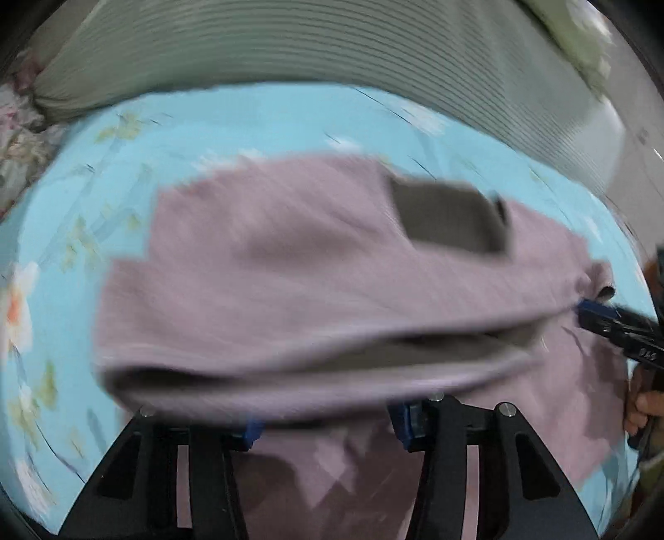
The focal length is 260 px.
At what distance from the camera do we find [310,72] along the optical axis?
0.22 m

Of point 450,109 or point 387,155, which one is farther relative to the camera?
point 450,109

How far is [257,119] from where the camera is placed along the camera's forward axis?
0.618ft

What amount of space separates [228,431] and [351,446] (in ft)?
0.21

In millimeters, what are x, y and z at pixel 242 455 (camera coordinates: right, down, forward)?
(-38, 81, 93)

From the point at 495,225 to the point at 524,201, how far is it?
13.1 centimetres

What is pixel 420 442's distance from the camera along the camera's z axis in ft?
0.23

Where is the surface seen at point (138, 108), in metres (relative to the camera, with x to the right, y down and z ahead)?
(-0.204, -0.184, 0.172)

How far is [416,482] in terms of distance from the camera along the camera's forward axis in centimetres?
9.4

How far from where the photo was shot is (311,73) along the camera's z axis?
8.59 inches

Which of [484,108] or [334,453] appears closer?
[334,453]

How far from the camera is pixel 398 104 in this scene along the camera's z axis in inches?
9.08

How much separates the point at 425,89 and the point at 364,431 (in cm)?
35.1

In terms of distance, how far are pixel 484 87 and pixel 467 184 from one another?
19.5 centimetres

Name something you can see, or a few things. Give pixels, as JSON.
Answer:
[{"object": "grey pillow", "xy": [332, 50]}]

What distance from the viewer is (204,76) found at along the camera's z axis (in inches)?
7.73

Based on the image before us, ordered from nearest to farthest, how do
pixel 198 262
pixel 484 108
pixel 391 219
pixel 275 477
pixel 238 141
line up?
pixel 275 477, pixel 198 262, pixel 391 219, pixel 238 141, pixel 484 108

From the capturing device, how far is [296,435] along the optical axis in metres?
0.10
